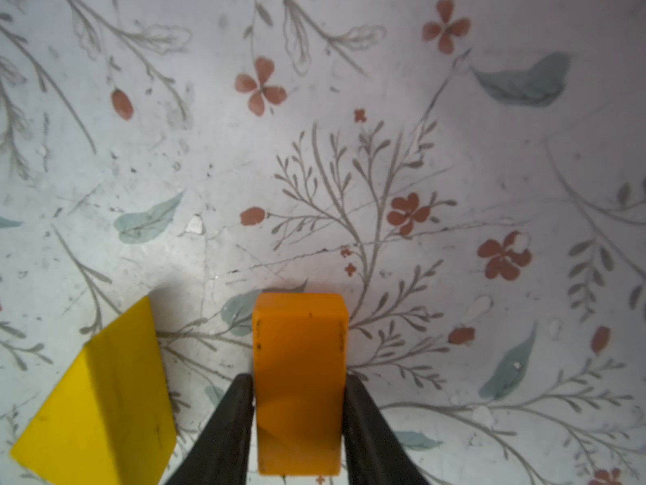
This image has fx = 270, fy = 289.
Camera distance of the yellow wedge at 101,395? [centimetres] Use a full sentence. The yellow wedge at 101,395 is at a depth of 6.5 cm.
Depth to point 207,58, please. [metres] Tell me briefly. The depth of point 207,58 is 0.075 m.
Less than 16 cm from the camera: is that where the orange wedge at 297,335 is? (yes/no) yes
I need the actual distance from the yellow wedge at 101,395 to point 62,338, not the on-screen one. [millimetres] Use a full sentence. distance from the yellow wedge at 101,395 to point 62,338 is roughly 46 mm
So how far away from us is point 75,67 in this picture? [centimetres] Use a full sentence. From the viewpoint of this photo, point 75,67 is 7.2 cm away.
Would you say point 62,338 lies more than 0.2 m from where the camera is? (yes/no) no
